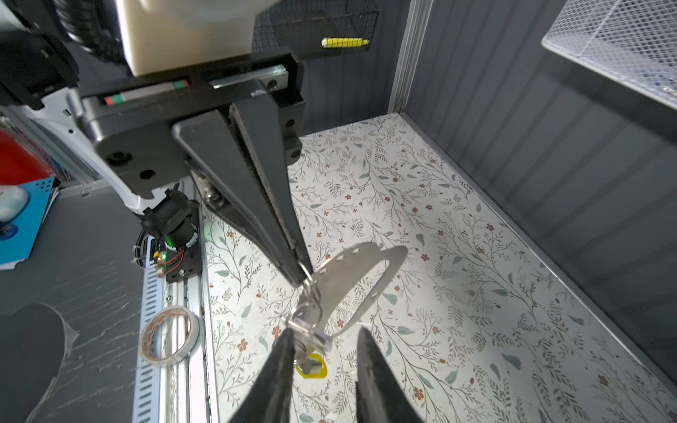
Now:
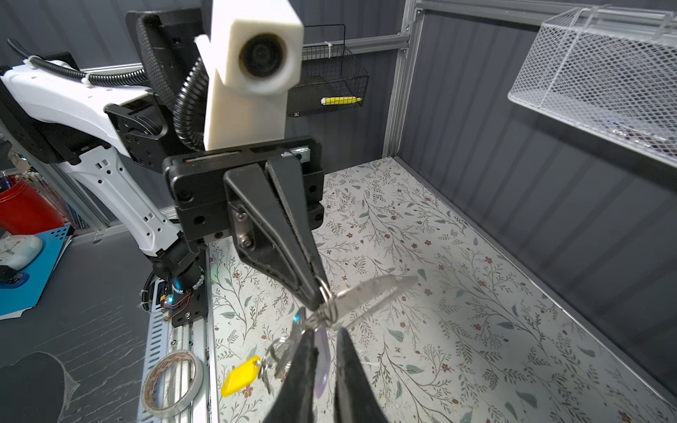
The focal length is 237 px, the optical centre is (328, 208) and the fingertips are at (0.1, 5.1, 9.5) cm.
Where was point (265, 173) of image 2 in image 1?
[232, 127]
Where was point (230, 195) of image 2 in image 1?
[185, 155]
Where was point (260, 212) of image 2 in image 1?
[228, 187]
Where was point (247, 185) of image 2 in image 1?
[209, 152]
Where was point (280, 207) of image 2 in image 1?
[256, 180]
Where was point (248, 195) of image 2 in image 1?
[210, 164]
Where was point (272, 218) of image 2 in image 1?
[246, 196]
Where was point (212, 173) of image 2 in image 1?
[152, 126]
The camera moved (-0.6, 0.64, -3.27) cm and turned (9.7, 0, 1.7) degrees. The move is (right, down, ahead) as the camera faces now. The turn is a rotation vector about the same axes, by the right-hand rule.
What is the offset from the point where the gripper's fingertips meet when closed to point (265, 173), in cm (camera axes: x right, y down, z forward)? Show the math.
Match in image 1: (232, 127)
Lens distortion: small
Corrected for the turn = (232, 127) rotated by (-9.7, 0, -1.7) degrees = (234, 172)
Disparity in x = 234 - 265 = -31 px
Pixels from centre = 234 - 328 = -94 px
Depth = (focal length * move right - pixels from centre * move ahead) / disparity = (237 * (-0.6) - (-94) * (-3.27)) / (-31) = (-142.2 - 307.38) / (-31) = -449.58 / (-31) = 14.5 cm
Right of the camera ≈ -3.8 cm
Down from the camera ≈ -2.0 cm
From the fingertips = (right, down, depth) - fingertips = (-3.8, -2.0, 14.5) - (0.1, 5.1, 9.5) = (-3.9, -7.1, 5.0) cm
Between the fingers? no
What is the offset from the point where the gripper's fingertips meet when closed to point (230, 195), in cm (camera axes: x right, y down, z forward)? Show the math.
Match in image 1: (185, 155)
Lens distortion: small
Corrected for the turn = (185, 155) rotated by (-9.7, 0, -1.7) degrees = (187, 200)
Disparity in x = 187 - 230 = -43 px
Pixels from centre = 187 - 328 = -141 px
Depth = (focal length * move right - pixels from centre * move ahead) / disparity = (237 * (-0.6) - (-141) * (-3.27)) / (-43) = (-142.2 - 461.07) / (-43) = -603.27 / (-43) = 14.0 cm
Right of the camera = (x - centre x) * depth / focal length = (230 - 328) * 14.0 / 237 = -5.8 cm
Down from the camera = (y - centre y) * depth / focal length = (195 - 208) * 14.0 / 237 = -0.8 cm
From the fingertips = (right, down, depth) - fingertips = (-5.8, -0.8, 14.0) - (0.1, 5.1, 9.5) = (-5.9, -5.9, 4.5) cm
Between the fingers? no
